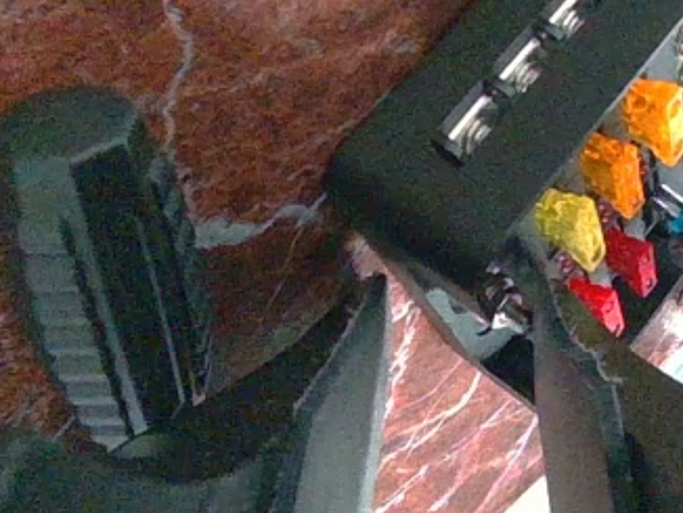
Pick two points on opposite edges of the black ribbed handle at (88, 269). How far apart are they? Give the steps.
True size ≈ 1.8 cm
Opposite edges: (22, 288), (193, 240)
Size in the image = √((193 − 22)² + (288 − 240)²) = 178 px
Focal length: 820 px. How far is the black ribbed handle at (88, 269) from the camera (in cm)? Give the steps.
Depth = focal length × true size / size in the image = 820 × 1.8 / 178 = 8.3 cm
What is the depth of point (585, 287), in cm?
15.8
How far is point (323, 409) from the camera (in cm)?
9.3
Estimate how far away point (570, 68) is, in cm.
12.2
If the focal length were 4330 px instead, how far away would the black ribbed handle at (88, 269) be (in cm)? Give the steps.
Depth = focal length × true size / size in the image = 4330 × 1.8 / 178 = 43.8 cm
